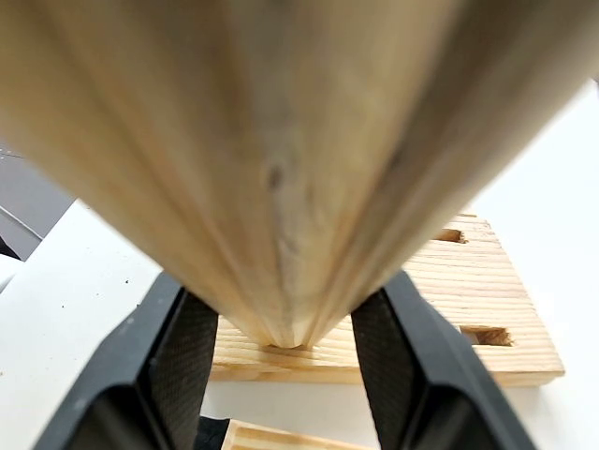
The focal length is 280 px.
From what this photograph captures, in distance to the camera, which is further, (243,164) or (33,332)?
(33,332)

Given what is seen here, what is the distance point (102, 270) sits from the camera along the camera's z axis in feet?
0.655

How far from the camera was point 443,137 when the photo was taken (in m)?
0.042

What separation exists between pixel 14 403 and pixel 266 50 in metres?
0.219

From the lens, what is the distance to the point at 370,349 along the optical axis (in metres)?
0.072

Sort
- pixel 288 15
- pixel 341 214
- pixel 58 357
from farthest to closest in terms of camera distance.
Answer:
pixel 58 357, pixel 341 214, pixel 288 15

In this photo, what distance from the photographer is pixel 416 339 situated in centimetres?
6.0

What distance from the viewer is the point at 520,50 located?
0.035 meters

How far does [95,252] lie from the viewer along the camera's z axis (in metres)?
0.207

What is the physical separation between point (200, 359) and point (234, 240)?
0.040 m

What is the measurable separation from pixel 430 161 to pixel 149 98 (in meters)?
0.041

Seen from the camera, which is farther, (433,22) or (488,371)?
(488,371)

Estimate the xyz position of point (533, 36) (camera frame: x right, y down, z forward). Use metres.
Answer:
(0.029, -0.025, 0.034)

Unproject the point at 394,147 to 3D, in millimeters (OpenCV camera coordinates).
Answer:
(15, -14, 42)

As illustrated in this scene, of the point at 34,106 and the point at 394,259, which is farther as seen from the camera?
the point at 394,259

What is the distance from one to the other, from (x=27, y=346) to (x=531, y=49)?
0.808 ft

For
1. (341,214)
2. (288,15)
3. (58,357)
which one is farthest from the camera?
(58,357)

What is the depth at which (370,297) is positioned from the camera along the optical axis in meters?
0.071

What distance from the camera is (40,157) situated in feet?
0.135

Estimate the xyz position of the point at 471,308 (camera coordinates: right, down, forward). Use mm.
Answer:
(96, 37, 155)

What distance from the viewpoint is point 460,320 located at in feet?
0.488

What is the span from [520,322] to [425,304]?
138 millimetres

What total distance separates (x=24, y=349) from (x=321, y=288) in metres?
0.201
